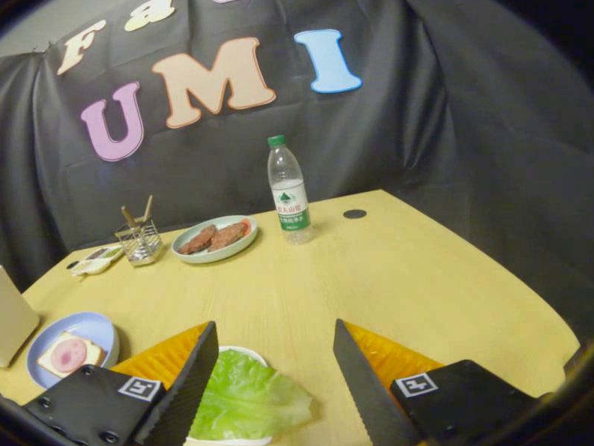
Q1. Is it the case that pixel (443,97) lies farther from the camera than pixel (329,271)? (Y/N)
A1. Y

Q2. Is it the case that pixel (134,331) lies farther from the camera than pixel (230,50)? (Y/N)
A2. N

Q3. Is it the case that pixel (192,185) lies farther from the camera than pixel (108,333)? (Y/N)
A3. Y

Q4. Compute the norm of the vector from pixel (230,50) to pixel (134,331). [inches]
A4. 36.6 inches

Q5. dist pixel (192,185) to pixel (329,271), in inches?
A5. 24.8 inches

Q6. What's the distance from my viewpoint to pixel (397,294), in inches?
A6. 12.1 inches

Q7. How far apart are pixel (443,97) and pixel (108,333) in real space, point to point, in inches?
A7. 46.5 inches

